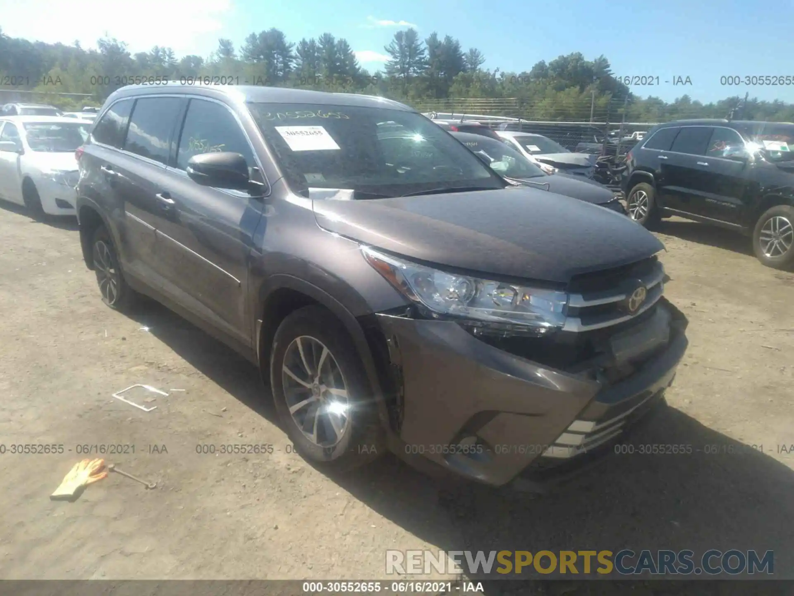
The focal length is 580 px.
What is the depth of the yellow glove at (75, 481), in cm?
293.0
